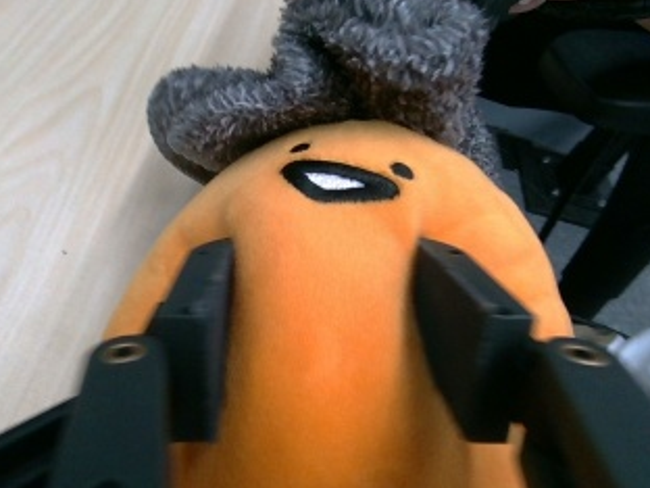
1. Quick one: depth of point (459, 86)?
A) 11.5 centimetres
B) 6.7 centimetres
A) 11.5 centimetres
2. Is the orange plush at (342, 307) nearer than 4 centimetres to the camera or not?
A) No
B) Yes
A) No
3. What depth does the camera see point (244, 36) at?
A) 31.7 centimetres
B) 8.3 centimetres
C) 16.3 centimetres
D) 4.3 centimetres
A) 31.7 centimetres
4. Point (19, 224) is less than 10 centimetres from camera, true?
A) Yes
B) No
B) No
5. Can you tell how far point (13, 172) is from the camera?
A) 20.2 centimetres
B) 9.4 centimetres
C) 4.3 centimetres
A) 20.2 centimetres
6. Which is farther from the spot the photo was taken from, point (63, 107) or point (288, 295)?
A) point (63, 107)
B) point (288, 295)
A) point (63, 107)
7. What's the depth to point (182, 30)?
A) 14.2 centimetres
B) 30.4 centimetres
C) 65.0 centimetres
B) 30.4 centimetres
